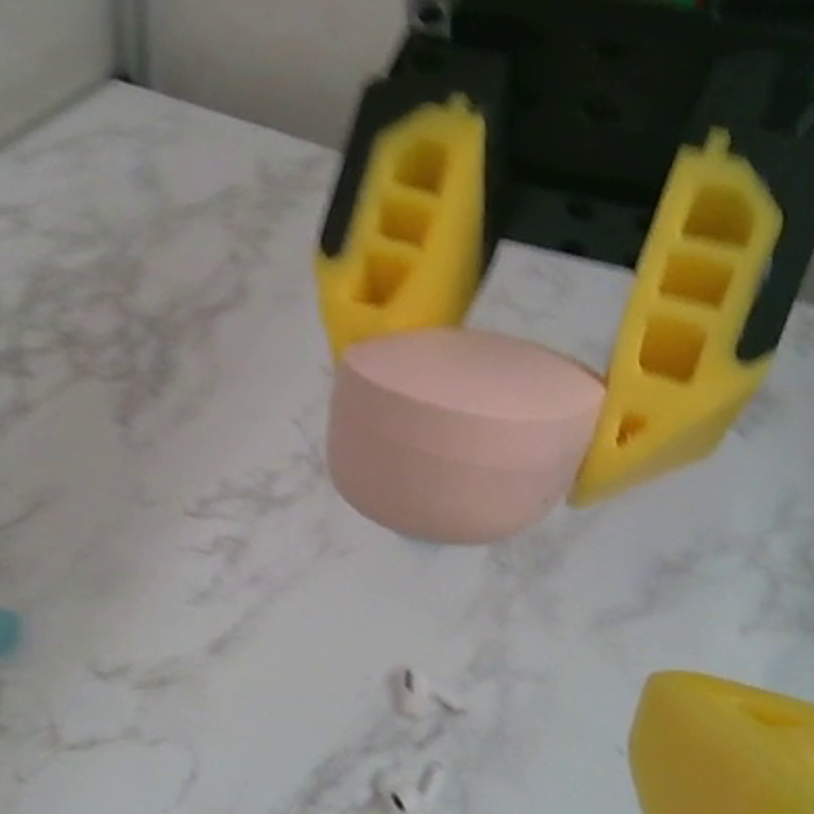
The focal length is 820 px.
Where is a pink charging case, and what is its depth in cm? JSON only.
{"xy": [463, 427], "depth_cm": 11.7}
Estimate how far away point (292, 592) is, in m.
0.41
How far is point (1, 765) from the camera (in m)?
0.34
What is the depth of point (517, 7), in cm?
16.0
